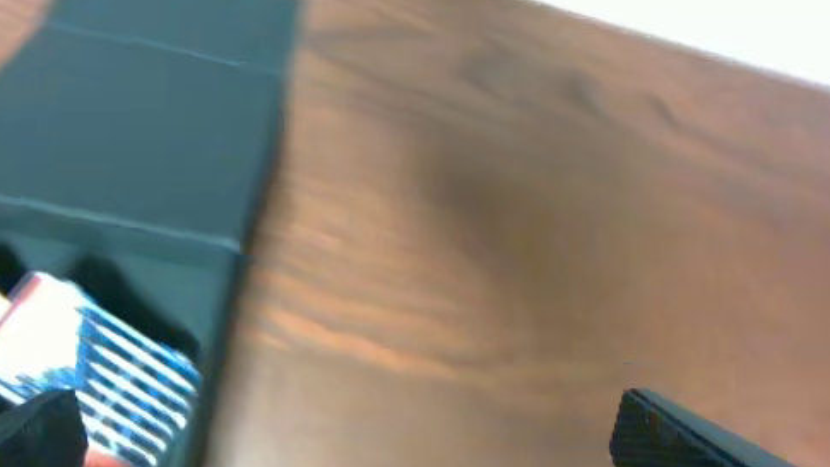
Prompt: Nudging the pack at [94, 361] sideways with fingers on its left side in the camera's view: toward the gripper or away from the gripper?
Response: toward the gripper

Prompt: If you cut the picture in two and binned the half with the pack at [94, 361], which half, right or left, did you bin?
Response: left

